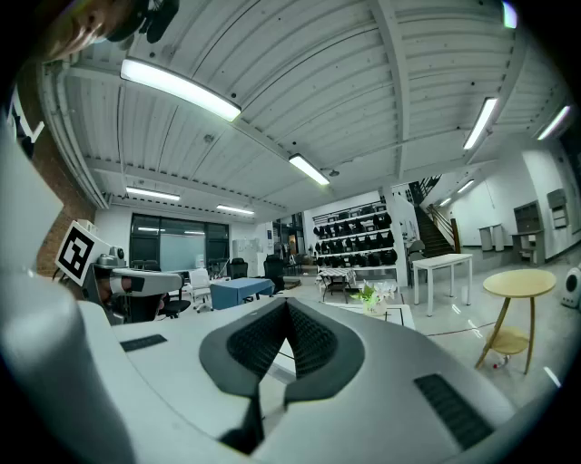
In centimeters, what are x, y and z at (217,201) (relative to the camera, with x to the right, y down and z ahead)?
(-225.9, -89.7, 398.6)

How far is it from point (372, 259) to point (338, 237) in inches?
39.54

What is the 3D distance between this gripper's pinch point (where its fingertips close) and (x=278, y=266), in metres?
3.031

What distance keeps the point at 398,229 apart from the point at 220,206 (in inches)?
182.38

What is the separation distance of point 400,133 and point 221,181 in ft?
12.113

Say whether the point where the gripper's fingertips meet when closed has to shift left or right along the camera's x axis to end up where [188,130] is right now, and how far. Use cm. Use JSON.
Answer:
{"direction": "left", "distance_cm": 142.3}

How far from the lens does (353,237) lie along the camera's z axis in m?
3.210

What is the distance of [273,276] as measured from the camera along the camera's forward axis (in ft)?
9.502

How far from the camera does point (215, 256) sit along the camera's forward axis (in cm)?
491.7

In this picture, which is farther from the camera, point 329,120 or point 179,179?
point 179,179

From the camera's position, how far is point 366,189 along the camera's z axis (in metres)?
3.453

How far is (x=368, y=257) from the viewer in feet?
9.772

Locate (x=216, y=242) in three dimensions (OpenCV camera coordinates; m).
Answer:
(-2.872, 0.493, 5.041)

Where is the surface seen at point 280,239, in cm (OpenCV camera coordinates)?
(-39.7, 42.7, 597.1)

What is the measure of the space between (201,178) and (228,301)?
2.590 m

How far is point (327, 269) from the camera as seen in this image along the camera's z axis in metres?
3.321

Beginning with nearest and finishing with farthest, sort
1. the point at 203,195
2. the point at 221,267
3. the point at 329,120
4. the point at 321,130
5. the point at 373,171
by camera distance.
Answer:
the point at 329,120
the point at 321,130
the point at 373,171
the point at 203,195
the point at 221,267

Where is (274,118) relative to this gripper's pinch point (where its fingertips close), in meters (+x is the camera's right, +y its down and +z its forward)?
(-0.187, -1.558, 1.427)

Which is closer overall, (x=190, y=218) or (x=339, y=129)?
(x=339, y=129)

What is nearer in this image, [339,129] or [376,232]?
[339,129]

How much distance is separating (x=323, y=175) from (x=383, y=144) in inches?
51.55

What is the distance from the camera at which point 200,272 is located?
123.94 inches

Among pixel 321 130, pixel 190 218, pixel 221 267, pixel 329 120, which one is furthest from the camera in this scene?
pixel 221 267

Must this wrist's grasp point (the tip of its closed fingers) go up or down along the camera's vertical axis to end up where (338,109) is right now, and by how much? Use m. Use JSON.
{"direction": "up", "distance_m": 1.659}

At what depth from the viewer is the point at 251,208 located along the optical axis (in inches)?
184.51

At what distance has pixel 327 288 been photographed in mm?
2890

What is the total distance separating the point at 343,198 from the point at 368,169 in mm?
1171
